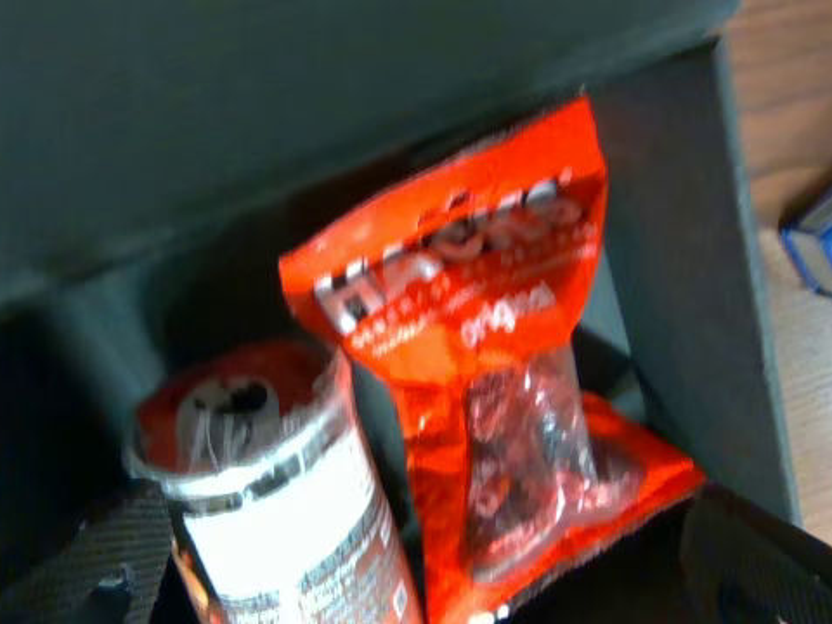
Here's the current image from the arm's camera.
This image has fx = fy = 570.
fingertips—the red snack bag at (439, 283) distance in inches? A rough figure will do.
3 inches

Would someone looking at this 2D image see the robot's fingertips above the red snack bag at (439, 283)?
no

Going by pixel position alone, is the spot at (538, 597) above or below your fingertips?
below

